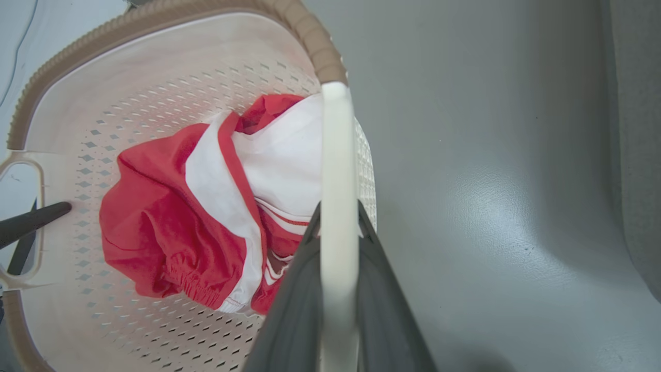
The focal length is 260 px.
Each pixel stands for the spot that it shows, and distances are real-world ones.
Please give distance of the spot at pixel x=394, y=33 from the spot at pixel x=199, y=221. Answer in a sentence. It's about 231 mm.
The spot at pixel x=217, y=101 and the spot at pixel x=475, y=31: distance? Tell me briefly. ~210 mm
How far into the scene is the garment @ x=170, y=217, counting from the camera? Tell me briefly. Estimated at 196 mm.
